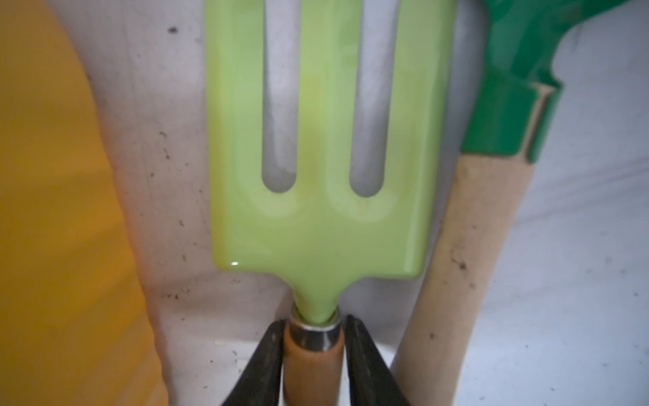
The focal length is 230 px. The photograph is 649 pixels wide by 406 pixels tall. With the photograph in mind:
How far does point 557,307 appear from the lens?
0.091 metres

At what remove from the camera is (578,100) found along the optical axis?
0.068m

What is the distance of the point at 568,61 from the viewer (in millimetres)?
65

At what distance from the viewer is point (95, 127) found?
0.215 ft

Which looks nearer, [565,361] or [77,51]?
[77,51]

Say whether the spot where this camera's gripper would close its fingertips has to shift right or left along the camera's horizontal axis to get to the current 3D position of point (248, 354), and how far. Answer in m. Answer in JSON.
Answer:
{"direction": "left", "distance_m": 0.030}

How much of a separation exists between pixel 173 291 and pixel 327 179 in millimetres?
74

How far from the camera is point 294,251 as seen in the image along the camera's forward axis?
7.0 cm

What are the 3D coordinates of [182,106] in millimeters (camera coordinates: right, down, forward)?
(-41, -27, 69)

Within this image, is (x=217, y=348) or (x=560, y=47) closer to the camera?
(x=560, y=47)

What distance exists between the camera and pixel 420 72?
2.40 inches

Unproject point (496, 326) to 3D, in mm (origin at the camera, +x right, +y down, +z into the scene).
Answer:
(75, 48, 94)

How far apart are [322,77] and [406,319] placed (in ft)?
0.294

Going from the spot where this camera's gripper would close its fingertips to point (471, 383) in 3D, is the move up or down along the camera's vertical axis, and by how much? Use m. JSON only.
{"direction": "down", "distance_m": 0.026}

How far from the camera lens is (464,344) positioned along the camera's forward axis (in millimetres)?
70

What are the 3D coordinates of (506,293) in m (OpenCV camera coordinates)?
(0.075, 0.033, 0.089)

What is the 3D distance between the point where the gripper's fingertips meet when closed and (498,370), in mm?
83

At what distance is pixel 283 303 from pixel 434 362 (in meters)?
0.055

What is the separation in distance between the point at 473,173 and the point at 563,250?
59mm

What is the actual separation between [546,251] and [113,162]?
0.154 m

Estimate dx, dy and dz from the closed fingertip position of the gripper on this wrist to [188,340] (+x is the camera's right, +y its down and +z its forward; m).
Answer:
(-0.055, 0.004, 0.001)

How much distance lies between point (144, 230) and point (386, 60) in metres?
0.096

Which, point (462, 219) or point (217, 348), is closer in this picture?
point (462, 219)

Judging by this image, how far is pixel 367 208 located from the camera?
0.222ft

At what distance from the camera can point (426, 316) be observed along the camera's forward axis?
0.071 metres
